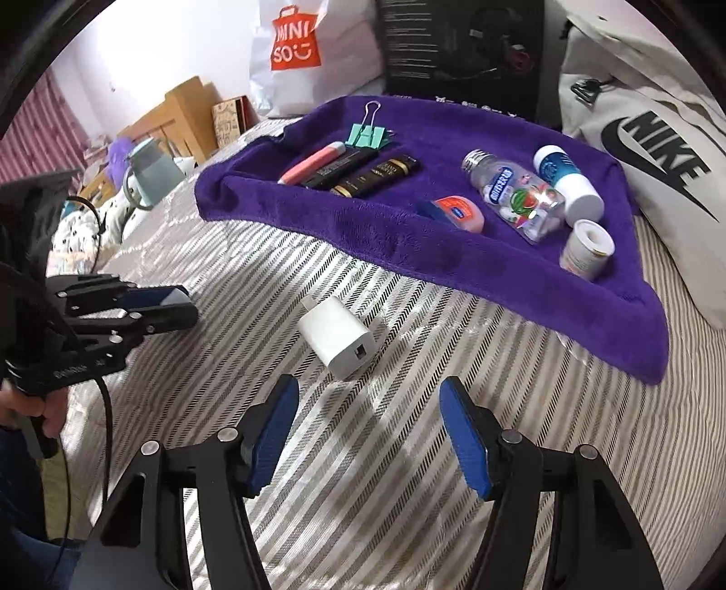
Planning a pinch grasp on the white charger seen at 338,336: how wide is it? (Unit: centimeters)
2.5 cm
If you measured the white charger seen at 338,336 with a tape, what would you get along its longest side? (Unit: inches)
1.6 in
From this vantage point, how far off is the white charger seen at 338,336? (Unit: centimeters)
12.3 cm
